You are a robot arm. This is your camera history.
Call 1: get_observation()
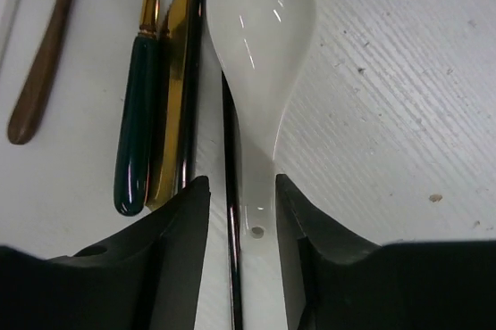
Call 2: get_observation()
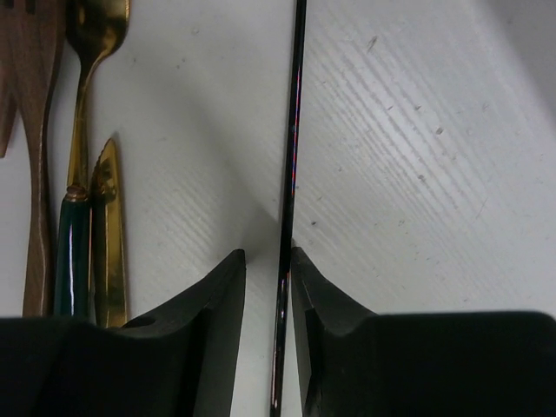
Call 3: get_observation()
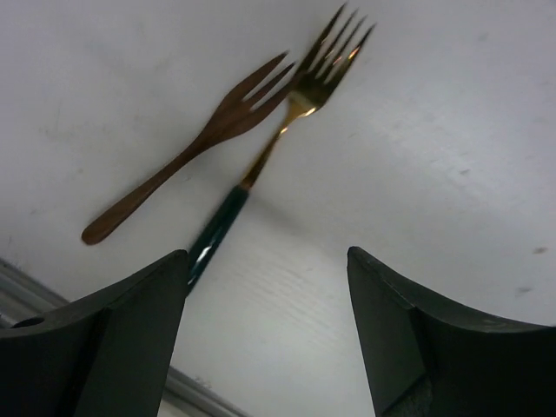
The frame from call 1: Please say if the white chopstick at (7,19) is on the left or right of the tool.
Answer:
left
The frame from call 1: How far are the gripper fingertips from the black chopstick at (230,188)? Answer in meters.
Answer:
approximately 0.02 metres
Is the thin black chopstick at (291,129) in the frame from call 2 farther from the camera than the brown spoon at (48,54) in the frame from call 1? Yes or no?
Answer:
no
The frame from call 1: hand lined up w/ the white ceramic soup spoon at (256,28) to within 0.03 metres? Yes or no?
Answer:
no
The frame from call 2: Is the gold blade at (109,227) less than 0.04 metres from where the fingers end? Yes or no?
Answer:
no
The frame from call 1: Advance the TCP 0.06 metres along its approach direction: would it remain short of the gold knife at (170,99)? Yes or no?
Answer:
no
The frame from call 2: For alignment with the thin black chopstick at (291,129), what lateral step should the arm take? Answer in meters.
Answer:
right: 0.01 metres
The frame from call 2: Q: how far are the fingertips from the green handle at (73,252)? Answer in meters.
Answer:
approximately 0.08 metres
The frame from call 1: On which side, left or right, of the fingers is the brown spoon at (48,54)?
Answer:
left
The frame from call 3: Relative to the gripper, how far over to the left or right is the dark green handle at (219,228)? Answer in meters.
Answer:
left: 0.03 metres
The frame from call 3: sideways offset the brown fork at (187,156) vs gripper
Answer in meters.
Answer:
left: 0.05 metres
